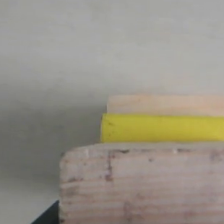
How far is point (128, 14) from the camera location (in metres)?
0.289

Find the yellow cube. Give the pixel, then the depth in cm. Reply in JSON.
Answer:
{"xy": [175, 128], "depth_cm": 14.1}

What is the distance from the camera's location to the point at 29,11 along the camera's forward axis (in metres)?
0.308

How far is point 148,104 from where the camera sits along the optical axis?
20.4 centimetres

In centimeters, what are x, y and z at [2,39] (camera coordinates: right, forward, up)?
(-8.9, 31.3, 6.0)

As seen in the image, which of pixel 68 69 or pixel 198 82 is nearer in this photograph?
pixel 198 82

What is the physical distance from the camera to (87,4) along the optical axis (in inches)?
11.70

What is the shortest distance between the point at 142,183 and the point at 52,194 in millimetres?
220

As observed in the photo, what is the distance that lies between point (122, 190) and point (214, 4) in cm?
22.3

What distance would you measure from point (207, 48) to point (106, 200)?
209 mm

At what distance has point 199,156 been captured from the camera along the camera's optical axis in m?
0.092

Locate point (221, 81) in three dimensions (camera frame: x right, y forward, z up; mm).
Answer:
(85, 271, 24)

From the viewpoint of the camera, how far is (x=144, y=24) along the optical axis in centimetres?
28.6

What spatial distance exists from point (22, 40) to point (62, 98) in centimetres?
5.9

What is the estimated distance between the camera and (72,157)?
9.5 centimetres

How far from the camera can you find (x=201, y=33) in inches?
10.86

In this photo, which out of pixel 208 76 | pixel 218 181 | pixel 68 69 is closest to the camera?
pixel 218 181

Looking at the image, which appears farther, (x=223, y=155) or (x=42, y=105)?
(x=42, y=105)
